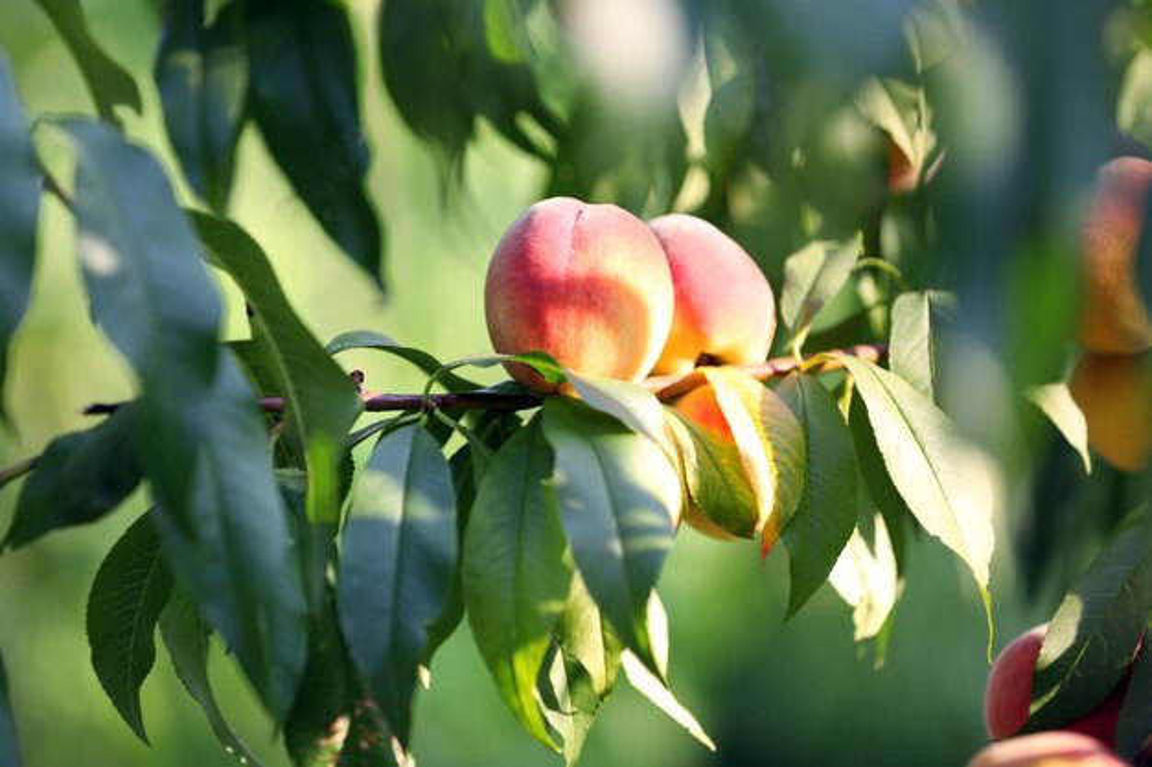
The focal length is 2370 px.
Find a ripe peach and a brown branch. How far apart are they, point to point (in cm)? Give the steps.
Ripe peach: at (578, 291), depth ≈ 81.4 cm
Brown branch: at (534, 400), depth ≈ 80.9 cm
Gap across the image ≈ 4.0 cm
Depth gap = 81.4 - 80.9 = 0.5 cm
Distance = √(gap across the image² + depth gap²) = √(4.0² + 0.5²) = 4.0 cm
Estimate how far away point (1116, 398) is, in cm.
87.8
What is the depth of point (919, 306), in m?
0.856
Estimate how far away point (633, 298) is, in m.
0.816
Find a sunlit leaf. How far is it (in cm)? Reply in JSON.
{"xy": [149, 300], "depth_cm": 60.1}
